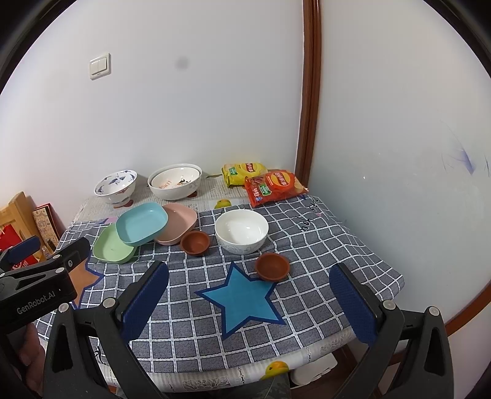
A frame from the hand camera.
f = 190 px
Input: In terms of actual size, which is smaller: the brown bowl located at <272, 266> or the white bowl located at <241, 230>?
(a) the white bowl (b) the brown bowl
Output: b
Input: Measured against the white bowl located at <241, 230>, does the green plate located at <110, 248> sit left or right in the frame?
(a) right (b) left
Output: b
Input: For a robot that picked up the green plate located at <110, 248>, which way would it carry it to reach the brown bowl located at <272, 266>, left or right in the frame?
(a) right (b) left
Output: a
